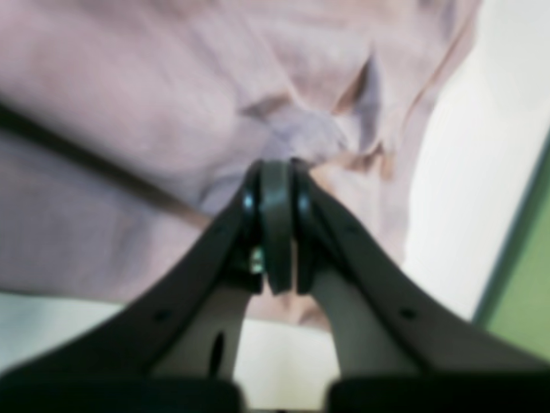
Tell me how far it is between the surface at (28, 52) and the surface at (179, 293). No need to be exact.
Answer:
About 107 mm.
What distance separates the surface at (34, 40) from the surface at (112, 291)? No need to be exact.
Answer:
About 102 mm.
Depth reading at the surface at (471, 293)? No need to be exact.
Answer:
About 217 mm.
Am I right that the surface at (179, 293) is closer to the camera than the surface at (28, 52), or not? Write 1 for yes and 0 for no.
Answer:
1
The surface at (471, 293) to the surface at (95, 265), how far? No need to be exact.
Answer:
About 234 mm.
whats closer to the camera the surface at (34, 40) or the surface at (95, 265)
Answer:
The surface at (34, 40).
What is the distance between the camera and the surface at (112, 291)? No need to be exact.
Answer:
About 144 mm.
